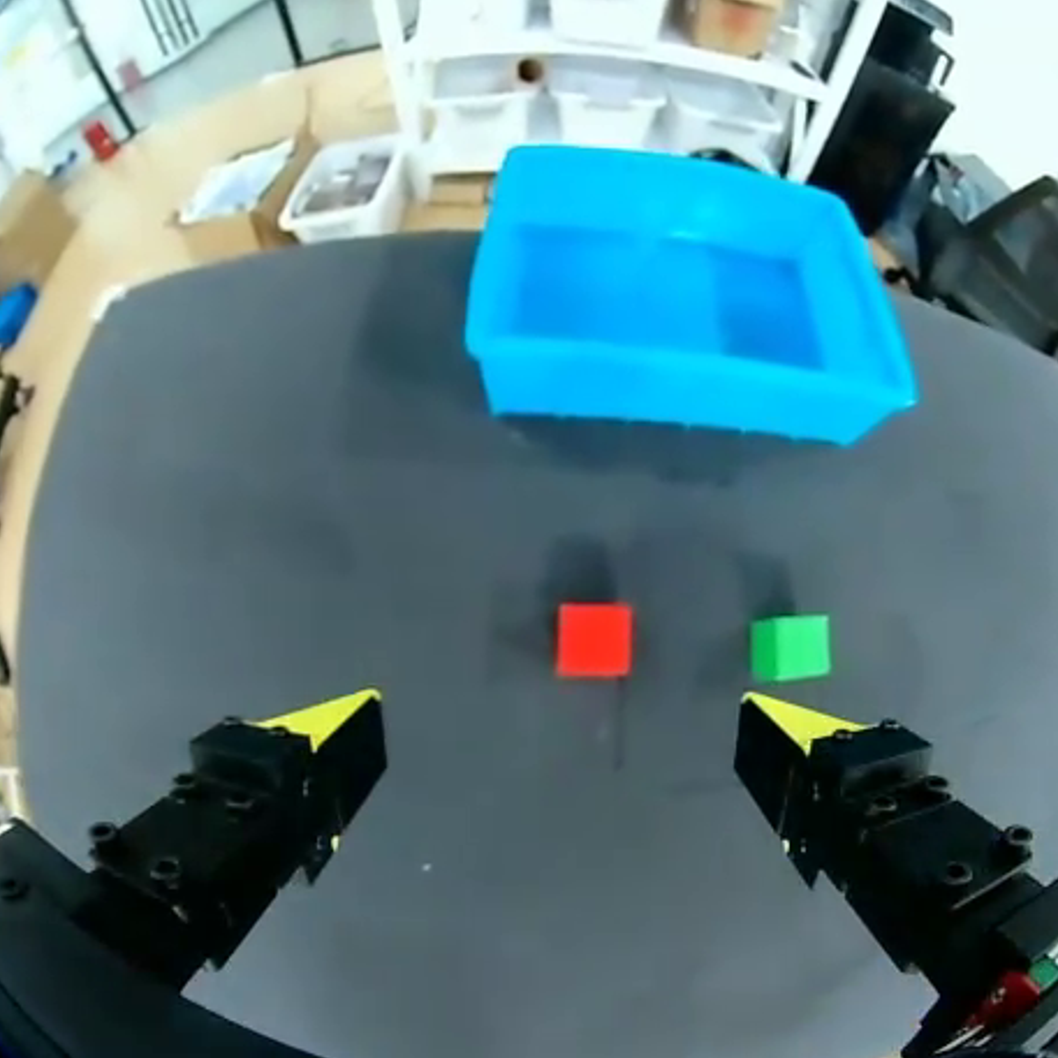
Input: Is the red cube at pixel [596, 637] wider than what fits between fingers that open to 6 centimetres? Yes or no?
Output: no
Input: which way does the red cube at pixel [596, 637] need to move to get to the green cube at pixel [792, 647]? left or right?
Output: right
